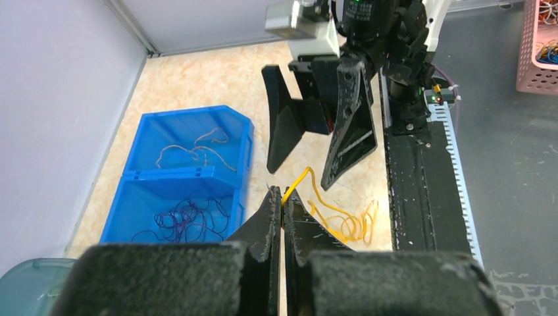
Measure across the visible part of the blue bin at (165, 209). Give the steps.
True size ≈ 24.9 cm
Opposite edges: (112, 206), (244, 204)
Size in pixels = √((244 − 112)² + (206 − 204)²) = 132 px
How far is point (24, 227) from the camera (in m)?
0.594
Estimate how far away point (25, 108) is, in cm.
60.1
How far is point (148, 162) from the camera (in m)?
0.625
